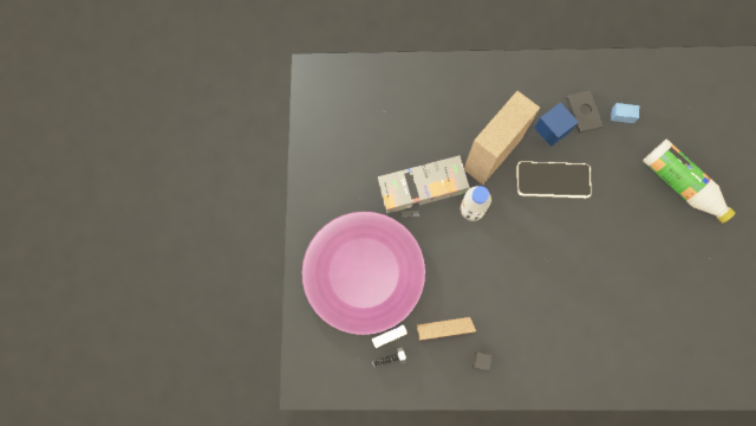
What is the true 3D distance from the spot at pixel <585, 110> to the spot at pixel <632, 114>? 9.1 centimetres
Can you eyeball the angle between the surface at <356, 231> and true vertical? 71 degrees
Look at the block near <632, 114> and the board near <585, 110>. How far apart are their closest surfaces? 2.4 centimetres
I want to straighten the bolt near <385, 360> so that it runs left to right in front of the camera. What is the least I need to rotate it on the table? 16 degrees
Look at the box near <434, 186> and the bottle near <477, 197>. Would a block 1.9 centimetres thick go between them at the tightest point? no
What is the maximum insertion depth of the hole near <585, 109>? 0.6 centimetres
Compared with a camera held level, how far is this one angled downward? 77 degrees
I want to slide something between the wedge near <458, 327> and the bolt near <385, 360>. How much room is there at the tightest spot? 3.5 centimetres
